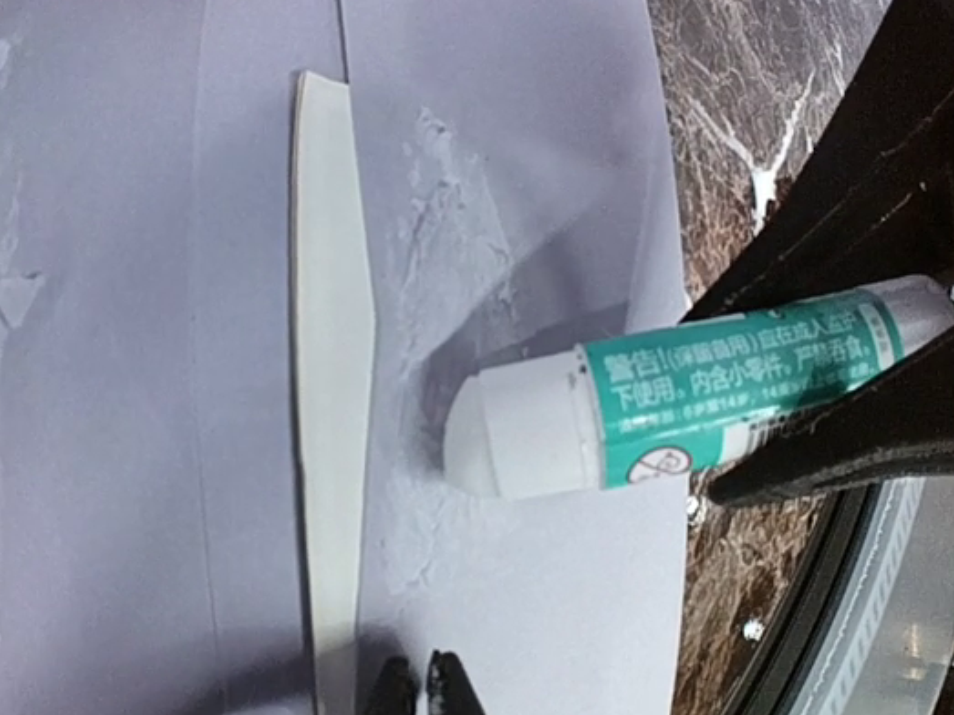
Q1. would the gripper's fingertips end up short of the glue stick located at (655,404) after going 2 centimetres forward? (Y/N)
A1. N

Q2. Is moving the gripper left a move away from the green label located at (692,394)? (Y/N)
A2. Y

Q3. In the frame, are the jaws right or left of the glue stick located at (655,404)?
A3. Left

